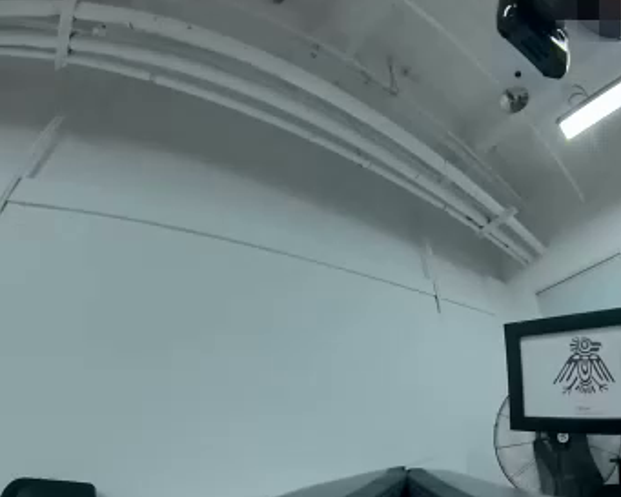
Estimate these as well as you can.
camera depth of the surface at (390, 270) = 1729 mm
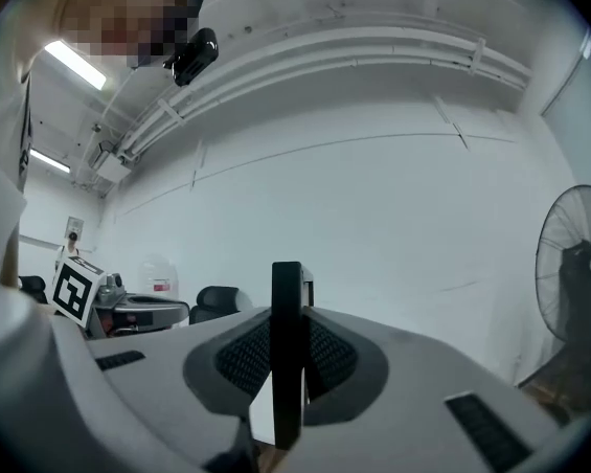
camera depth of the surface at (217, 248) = 1115 mm
